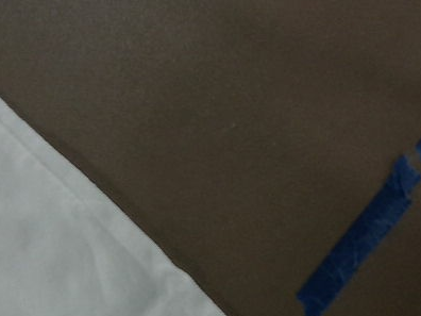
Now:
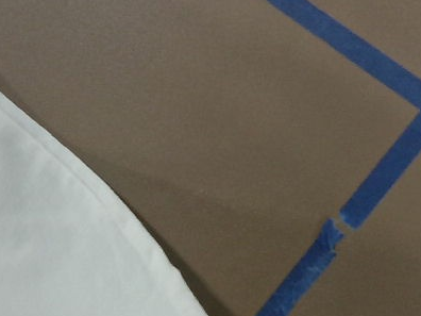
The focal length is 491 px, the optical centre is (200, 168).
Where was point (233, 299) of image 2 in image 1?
[275, 263]
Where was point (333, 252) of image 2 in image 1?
[408, 199]
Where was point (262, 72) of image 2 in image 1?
out of view
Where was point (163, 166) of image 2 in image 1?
[184, 95]
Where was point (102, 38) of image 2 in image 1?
out of view
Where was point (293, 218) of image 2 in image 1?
[354, 157]
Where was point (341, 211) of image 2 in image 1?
[418, 145]
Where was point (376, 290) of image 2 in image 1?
out of view
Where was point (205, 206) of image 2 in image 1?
[238, 145]
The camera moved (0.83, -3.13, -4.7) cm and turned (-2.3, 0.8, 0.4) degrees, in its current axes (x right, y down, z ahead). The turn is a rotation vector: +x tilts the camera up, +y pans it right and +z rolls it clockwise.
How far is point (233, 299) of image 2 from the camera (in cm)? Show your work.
Match in image 1: (275, 263)
Lens distortion: small
Corrected for the turn = (275, 263) rotated by (2.3, -0.8, -0.4) degrees = (268, 242)
Disparity in y = 242 - 299 = -57 px
Pixels from centre = 242 - 168 = 74 px
Depth = (focal length × move down - pixels from centre × move ahead) / disparity = (491 × (-3.13) - 74 × (-4.7)) / (-57) = (-1536.83 - (-347.8)) / (-57) = -1189.03 / (-57) = 20.9 cm
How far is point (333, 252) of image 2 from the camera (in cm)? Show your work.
Match in image 1: (408, 199)
Lens distortion: small
Corrected for the turn = (408, 199) rotated by (2.3, -0.8, -0.4) degrees = (400, 178)
Disparity in y = 178 - 252 = -74 px
Pixels from centre = 178 - 168 = 10 px
Depth = (focal length × move down - pixels from centre × move ahead) / disparity = (491 × (-3.13) - 10 × (-4.7)) / (-74) = (-1536.83 - (-47)) / (-74) = -1489.83 / (-74) = 20.1 cm
